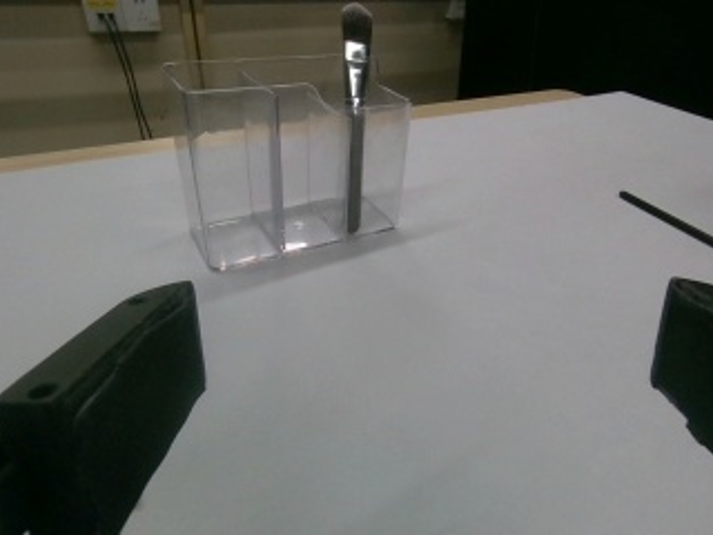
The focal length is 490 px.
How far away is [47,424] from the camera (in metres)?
0.058

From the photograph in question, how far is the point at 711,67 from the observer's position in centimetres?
96.7

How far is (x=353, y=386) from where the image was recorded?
8.44 inches

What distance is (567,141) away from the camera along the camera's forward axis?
1.609 feet

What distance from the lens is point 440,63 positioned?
1860mm

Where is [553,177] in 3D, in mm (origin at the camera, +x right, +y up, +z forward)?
(172, 79, 414)

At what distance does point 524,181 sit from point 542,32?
1.241 meters

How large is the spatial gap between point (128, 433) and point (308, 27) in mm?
1648

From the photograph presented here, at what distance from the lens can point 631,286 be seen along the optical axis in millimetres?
284

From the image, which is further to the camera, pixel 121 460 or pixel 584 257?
pixel 584 257

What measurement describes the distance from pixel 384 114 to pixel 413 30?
164.6cm

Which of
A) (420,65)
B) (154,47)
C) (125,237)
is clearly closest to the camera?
(125,237)

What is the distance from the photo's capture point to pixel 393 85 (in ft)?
5.920

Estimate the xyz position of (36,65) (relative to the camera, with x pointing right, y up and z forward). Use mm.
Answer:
(-769, 486, 1194)

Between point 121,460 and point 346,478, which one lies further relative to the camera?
point 346,478

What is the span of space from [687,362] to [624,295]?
0.220m

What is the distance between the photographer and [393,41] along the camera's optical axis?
1.703 m

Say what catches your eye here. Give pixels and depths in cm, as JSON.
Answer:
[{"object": "organizer", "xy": [286, 157], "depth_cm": 25.9}]
